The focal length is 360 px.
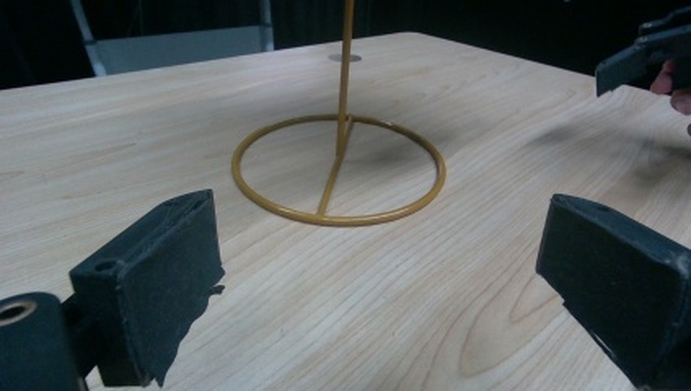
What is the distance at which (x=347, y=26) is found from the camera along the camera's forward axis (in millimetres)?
220

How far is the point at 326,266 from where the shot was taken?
18.5 centimetres

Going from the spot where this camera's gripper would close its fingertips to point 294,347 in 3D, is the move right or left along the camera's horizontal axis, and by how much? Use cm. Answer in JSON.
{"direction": "left", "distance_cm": 3.1}

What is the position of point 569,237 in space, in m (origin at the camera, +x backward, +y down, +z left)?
(-0.081, 0.009, -0.051)

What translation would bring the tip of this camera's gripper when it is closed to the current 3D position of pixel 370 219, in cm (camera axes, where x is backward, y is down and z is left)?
(-10.0, 0.6, -0.5)

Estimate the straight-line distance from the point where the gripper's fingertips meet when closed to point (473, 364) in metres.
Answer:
0.08

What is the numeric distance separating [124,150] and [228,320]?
191 mm

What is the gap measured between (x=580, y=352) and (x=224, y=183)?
0.22 metres

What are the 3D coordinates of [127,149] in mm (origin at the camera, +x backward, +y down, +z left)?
(-277, -37, 171)

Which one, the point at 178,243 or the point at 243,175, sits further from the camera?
the point at 243,175

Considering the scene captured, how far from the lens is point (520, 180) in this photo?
26.4 cm

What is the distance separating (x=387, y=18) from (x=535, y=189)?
1527mm

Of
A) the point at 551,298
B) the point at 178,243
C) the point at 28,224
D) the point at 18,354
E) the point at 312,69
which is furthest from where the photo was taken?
the point at 312,69

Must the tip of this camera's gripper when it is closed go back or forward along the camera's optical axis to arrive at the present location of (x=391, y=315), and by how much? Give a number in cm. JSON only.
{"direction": "forward", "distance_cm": 4.9}

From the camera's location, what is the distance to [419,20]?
1.48 m

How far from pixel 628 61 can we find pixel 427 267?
241 mm

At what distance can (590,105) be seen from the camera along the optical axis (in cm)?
40.9

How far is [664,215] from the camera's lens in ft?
0.77

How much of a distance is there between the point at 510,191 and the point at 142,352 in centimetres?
24.4

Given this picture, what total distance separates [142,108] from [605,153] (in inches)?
16.91

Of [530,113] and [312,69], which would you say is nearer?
[530,113]

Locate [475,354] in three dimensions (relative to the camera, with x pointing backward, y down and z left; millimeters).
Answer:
(-148, 67, -54)

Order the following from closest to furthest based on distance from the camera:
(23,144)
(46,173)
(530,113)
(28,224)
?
(28,224) → (46,173) → (23,144) → (530,113)

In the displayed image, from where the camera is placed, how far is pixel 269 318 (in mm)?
158

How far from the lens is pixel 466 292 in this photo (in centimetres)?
17.5

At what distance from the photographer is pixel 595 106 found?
40.3 centimetres

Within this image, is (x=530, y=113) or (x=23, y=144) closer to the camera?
(x=23, y=144)
